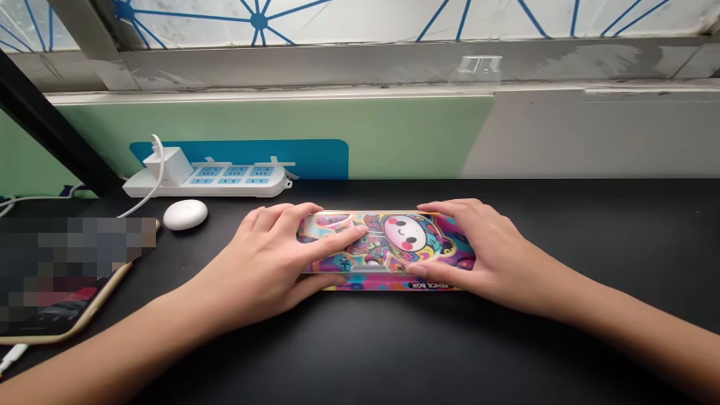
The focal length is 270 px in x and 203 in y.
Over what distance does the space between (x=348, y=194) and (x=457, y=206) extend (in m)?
0.236

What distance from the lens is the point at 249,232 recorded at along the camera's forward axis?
0.243 metres

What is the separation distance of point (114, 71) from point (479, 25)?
513 mm

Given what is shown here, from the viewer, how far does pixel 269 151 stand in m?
0.398

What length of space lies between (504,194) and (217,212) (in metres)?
0.454

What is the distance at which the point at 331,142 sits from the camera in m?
0.394

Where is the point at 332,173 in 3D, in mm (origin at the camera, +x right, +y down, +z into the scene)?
(-47, -66, 439)

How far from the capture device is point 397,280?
0.288 meters

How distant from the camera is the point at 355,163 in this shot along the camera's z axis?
1.395 ft

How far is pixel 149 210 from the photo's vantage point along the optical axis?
0.369 meters

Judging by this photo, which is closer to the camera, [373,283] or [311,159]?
[373,283]

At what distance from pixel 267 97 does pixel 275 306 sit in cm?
32.9

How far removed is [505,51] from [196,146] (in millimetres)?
482

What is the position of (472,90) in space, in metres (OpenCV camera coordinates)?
(0.145, -0.192, 0.345)

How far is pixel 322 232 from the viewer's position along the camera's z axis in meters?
0.274

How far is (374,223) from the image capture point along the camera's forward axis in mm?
286

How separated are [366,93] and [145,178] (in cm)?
36.0

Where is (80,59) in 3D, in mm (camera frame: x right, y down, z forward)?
(-448, -302, 343)

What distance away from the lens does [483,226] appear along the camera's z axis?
257 mm

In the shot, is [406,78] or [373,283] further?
[406,78]
